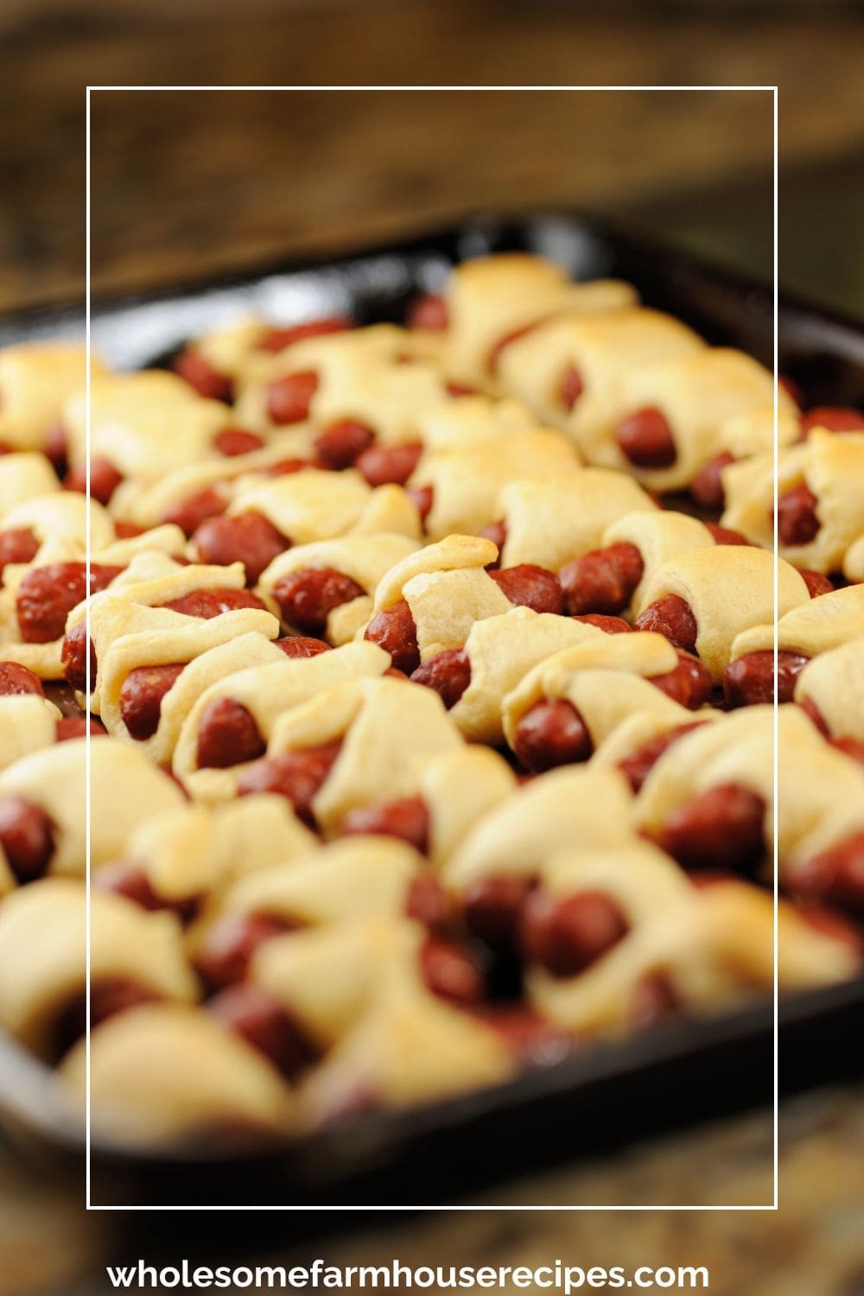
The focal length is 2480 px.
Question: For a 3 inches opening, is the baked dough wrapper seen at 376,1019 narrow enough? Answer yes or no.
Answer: Yes

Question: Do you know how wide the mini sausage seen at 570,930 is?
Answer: ~0.8 inches

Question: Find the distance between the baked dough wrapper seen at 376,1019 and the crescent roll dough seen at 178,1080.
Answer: ~1.4 inches

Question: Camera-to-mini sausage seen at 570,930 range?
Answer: ~17.3 inches

